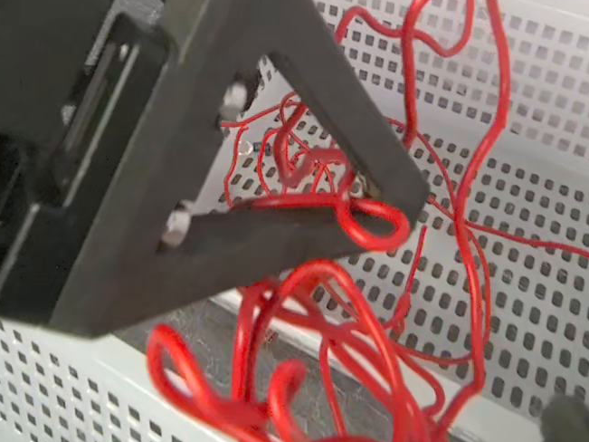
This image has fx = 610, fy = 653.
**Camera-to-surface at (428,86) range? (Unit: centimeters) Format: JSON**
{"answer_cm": 44}

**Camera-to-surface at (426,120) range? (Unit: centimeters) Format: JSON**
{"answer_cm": 45}

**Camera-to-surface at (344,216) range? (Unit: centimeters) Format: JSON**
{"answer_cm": 13}

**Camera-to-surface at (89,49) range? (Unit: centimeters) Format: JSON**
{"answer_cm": 10}

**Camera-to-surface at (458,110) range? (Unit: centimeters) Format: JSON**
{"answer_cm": 45}

